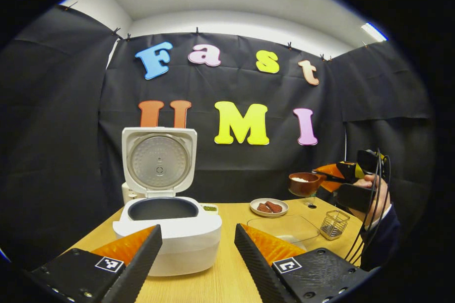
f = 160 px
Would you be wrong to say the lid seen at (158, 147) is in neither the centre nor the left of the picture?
Yes.
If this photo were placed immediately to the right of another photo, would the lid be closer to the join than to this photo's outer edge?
Yes.
